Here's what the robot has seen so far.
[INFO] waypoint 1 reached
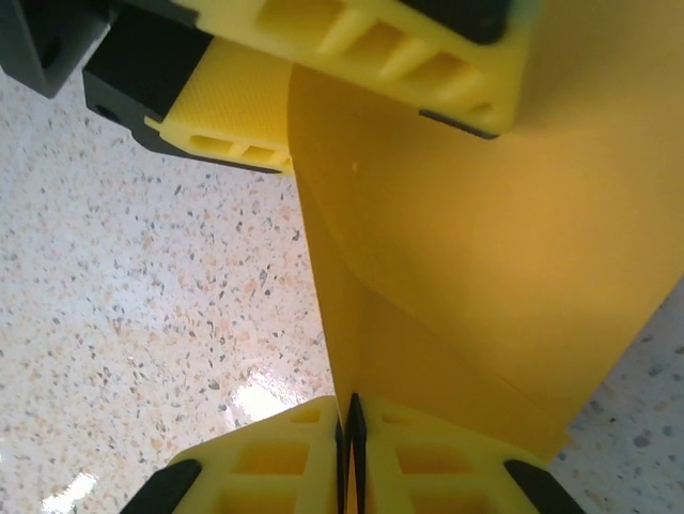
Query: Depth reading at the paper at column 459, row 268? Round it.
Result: 11cm
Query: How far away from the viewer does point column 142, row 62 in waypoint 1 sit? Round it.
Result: 8cm
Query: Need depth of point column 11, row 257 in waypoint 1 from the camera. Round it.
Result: 20cm
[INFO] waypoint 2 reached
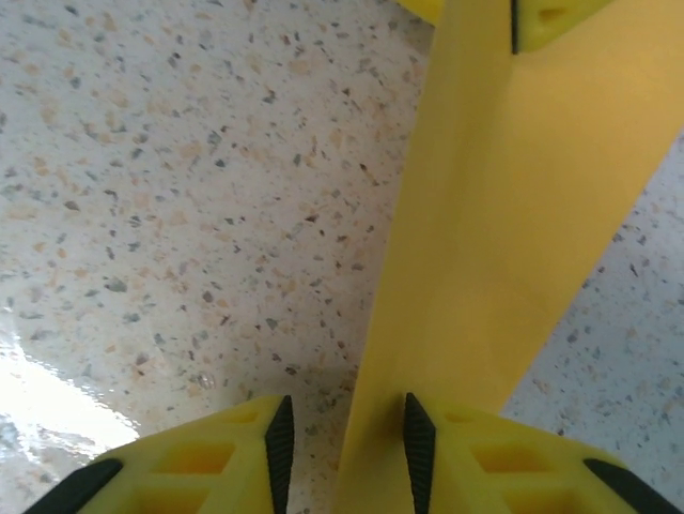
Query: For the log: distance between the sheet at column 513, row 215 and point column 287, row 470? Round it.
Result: 9cm
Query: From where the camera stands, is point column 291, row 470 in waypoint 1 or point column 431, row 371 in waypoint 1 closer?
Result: Point column 291, row 470 in waypoint 1
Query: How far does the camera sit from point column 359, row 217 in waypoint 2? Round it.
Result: 11cm
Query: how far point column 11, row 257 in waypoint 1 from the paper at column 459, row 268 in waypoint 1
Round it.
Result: 21cm
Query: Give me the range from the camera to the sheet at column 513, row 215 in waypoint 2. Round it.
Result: 12cm
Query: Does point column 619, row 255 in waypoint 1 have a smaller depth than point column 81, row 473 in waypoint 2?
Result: Nope
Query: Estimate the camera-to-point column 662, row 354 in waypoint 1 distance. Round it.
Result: 10cm
